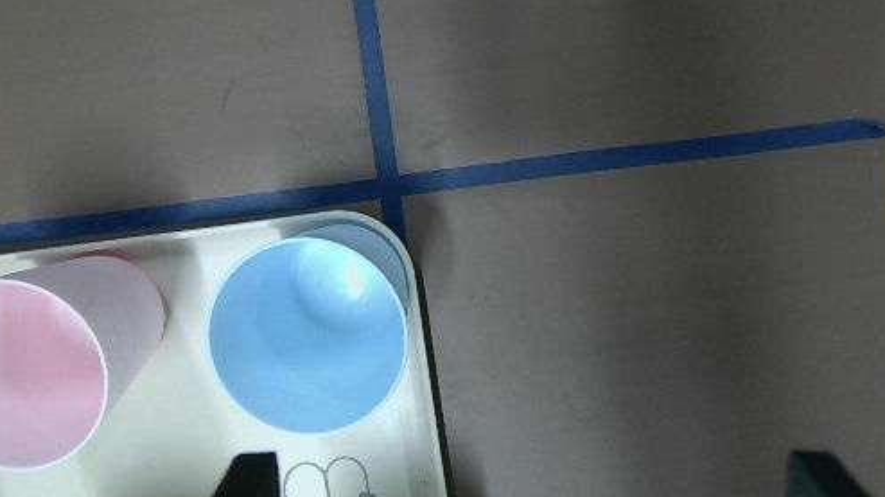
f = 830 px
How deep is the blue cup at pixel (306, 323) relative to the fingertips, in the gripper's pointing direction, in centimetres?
approximately 22.2 centimeters

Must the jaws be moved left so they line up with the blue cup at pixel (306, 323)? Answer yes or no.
yes

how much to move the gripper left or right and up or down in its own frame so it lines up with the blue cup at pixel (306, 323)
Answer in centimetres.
9.3 centimeters to the left, 3.9 centimeters down

